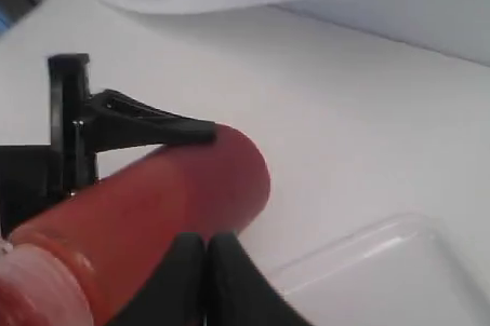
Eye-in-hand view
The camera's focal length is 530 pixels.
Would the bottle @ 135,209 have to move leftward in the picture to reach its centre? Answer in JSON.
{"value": "no"}

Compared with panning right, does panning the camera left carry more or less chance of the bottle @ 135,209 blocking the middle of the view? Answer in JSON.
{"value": "more"}

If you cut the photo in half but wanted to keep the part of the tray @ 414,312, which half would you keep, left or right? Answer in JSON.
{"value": "right"}

